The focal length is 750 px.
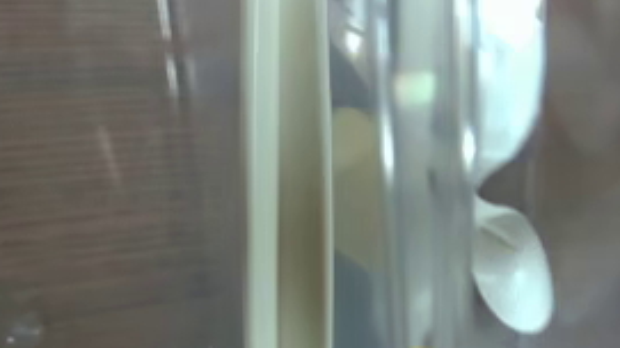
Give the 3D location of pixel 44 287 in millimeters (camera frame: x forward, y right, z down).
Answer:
(213, -77, 33)

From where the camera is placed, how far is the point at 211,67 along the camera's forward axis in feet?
0.763

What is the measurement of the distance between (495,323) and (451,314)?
2.5 centimetres

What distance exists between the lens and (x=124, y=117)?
0.724 ft

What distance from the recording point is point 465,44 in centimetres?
26.5

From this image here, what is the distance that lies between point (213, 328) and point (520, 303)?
12.8cm

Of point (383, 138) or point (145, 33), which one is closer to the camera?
point (145, 33)

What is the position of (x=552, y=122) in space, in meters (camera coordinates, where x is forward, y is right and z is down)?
(0.307, 0.098, -0.020)

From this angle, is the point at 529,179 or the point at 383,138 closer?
the point at 383,138

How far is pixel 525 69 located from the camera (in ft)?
0.917

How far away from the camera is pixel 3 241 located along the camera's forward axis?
0.207 m

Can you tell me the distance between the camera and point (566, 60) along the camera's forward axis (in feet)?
1.006

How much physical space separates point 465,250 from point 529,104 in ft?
0.195

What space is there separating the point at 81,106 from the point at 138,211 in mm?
35

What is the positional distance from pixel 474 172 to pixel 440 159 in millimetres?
16

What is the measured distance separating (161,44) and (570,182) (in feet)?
0.604

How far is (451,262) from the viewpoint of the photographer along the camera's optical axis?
277 mm

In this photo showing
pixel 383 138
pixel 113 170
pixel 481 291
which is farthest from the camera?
pixel 481 291

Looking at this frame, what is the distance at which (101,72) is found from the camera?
0.216 meters

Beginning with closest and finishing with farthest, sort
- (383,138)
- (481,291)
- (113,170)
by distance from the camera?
(113,170) < (383,138) < (481,291)

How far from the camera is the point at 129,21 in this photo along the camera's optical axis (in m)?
0.219

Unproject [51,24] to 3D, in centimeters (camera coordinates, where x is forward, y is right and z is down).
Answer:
(20.8, -7.1, -4.1)

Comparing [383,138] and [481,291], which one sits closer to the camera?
[383,138]
